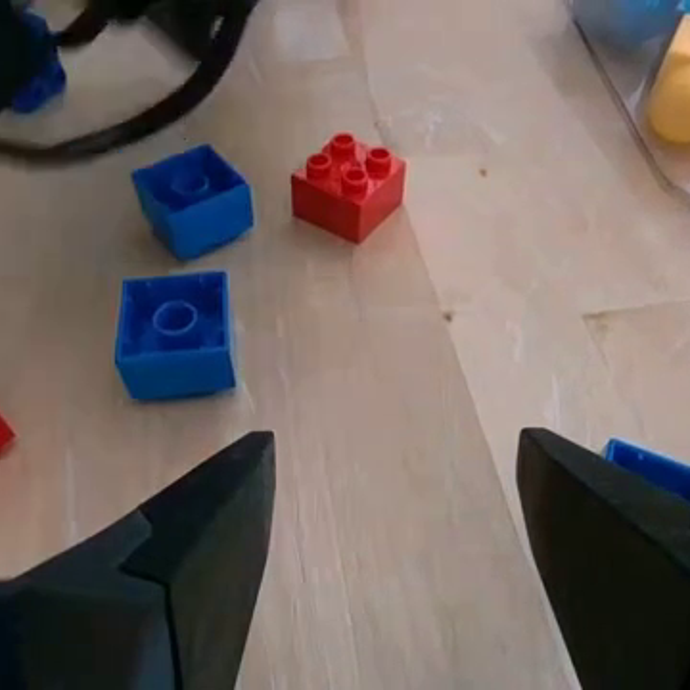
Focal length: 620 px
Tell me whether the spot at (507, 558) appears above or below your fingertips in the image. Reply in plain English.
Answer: The spot at (507, 558) appears below the fingertips in the image.
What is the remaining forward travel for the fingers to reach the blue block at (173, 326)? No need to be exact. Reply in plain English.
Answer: Measured along the approach axis, the fingertips are short of the blue block at (173, 326) by 8 centimeters.
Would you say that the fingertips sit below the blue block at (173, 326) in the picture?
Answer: Yep.
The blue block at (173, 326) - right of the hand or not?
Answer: Nope.
